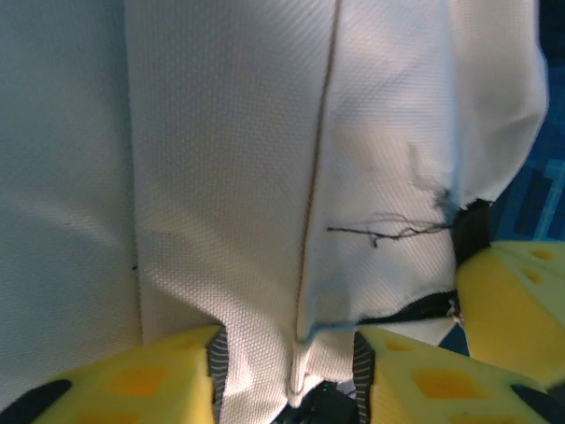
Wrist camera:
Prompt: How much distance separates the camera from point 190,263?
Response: ~8.5 centimetres

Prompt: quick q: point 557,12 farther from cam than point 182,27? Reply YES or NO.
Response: YES

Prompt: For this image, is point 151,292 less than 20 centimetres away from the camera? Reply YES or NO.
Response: YES

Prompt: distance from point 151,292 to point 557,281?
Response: ~10.4 centimetres

